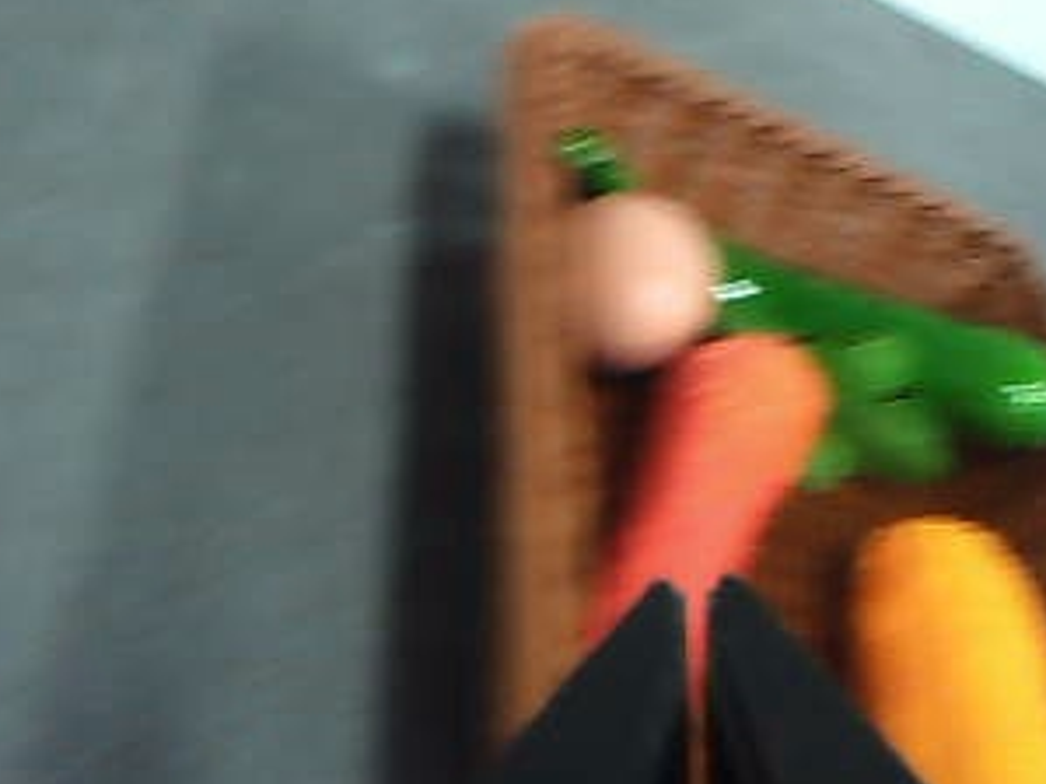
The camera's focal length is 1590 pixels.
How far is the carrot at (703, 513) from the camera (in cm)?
35.9
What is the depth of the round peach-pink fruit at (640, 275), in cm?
41.8
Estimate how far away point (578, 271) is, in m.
0.40
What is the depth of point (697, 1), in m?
0.69
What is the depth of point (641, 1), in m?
0.65
